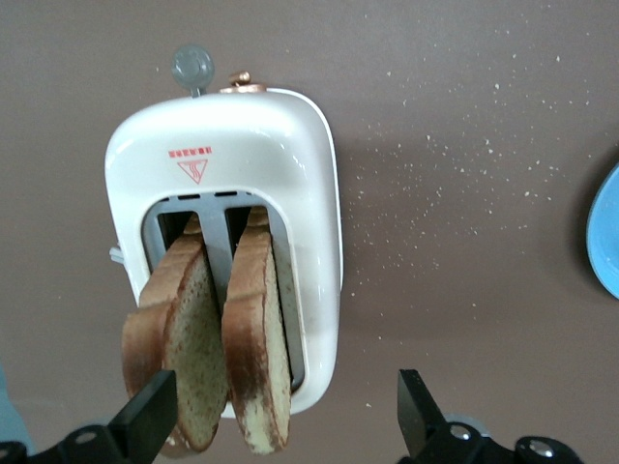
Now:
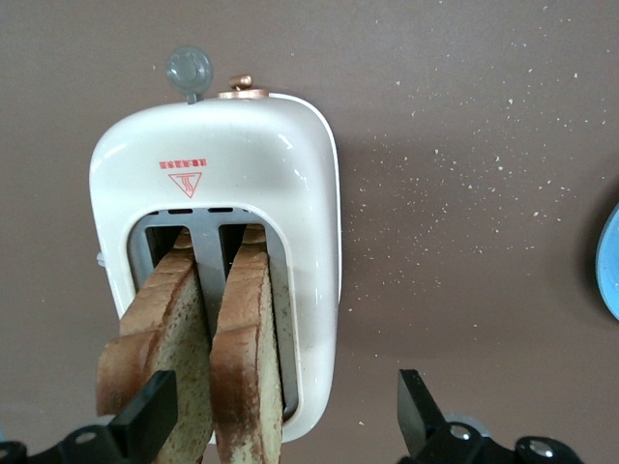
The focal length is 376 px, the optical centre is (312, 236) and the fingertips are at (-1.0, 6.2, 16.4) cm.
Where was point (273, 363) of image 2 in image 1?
[280, 335]
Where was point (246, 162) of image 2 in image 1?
[247, 149]
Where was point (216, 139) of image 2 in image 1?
[219, 129]
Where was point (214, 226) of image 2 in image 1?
[220, 210]
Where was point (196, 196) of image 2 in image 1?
[203, 182]
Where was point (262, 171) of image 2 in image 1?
[263, 156]
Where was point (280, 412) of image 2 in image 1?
[288, 382]
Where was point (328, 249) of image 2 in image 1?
[327, 229]
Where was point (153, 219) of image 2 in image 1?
[164, 206]
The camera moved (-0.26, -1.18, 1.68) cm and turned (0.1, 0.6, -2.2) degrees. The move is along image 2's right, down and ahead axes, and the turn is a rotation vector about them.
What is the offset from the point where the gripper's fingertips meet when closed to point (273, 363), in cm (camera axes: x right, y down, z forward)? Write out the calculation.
Match in image 1: (280, 335)
Lens distortion: small
Corrected for the turn = (280, 335) rotated by (-0.1, -0.6, 2.2) degrees = (272, 334)
Parallax in y = 334 - 363 = -29 px
Pixels from centre = 334 - 236 = 98 px
Depth = (focal length · move down - pixels from centre · move ahead) / parallax = (376 · (-1.18) - 98 · 1.68) / (-29) = (-443.68 - 164.64) / (-29) = -608.32 / (-29) = 21.0 cm
Right of the camera = (x - centre x) · depth / focal length = (273 - 312) · 21.0 / 376 = -2.2 cm
Down from the camera = (y - centre y) · depth / focal length = (363 - 236) · 21.0 / 376 = 7.1 cm
From the fingertips = (right, down, depth) - fingertips = (-2.2, 7.1, 21.0) - (-1.0, 6.2, 16.4) = (-1.2, 0.9, 4.6) cm
Is that point where the fingertips would close? no
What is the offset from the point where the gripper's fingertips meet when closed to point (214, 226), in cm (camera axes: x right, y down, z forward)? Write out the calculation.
Match in image 1: (220, 210)
Lens distortion: small
Corrected for the turn = (220, 210) rotated by (-0.1, -0.6, 2.2) degrees = (217, 207)
Parallax in y = 207 - 226 = -19 px
Pixels from centre = 207 - 236 = -29 px
Depth = (focal length · move down - pixels from centre · move ahead) / parallax = (376 · (-1.18) - (-29) · 1.68) / (-19) = (-443.68 - (-48.72)) / (-19) = -394.96 / (-19) = 20.8 cm
Right of the camera = (x - centre x) · depth / focal length = (214 - 312) · 20.8 / 376 = -5.4 cm
Down from the camera = (y - centre y) · depth / focal length = (226 - 236) · 20.8 / 376 = -0.6 cm
From the fingertips = (right, down, depth) - fingertips = (-5.4, -0.6, 20.8) - (-1.0, 6.2, 16.4) = (-4.4, -6.8, 4.4) cm
Is that point where the fingertips would close? no
